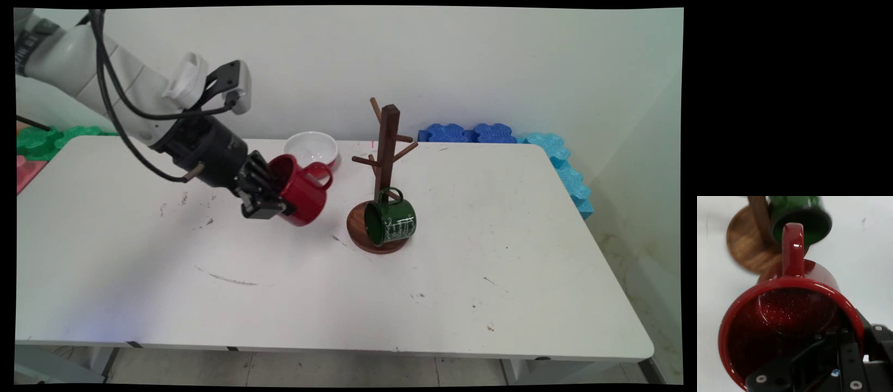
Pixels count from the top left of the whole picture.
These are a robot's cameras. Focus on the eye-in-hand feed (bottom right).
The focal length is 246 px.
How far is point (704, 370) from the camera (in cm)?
39.2
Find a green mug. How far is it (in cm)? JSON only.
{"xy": [798, 216], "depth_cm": 35.2}
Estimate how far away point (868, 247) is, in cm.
46.2
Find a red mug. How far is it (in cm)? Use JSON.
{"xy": [789, 319], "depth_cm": 22.4}
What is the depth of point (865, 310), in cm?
43.8
